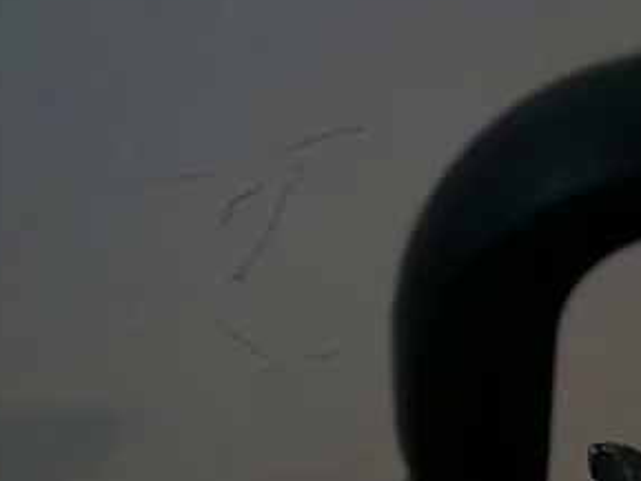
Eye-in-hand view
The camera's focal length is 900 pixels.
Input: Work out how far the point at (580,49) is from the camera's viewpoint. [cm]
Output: The point at (580,49) sits about 19.6 centimeters away.
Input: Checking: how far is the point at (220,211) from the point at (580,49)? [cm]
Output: Close to 10.2 centimeters.
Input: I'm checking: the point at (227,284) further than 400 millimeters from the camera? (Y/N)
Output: N.
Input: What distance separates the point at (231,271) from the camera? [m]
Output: 0.248 meters, roughly.
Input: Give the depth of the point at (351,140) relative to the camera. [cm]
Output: Somewhere near 22.6 centimeters.
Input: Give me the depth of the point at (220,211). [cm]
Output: About 24.5 centimeters from the camera.
